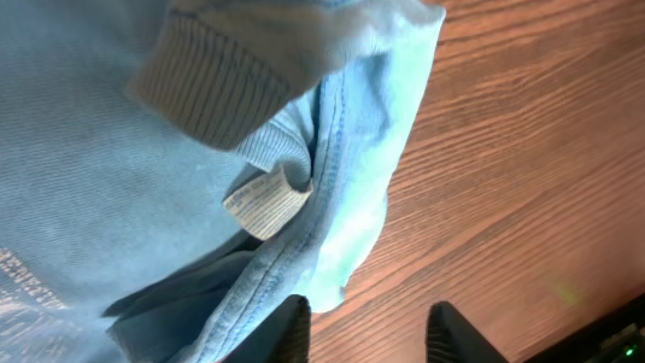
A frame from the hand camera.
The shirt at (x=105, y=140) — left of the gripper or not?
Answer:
yep
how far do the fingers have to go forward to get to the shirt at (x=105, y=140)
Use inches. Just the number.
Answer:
2.5
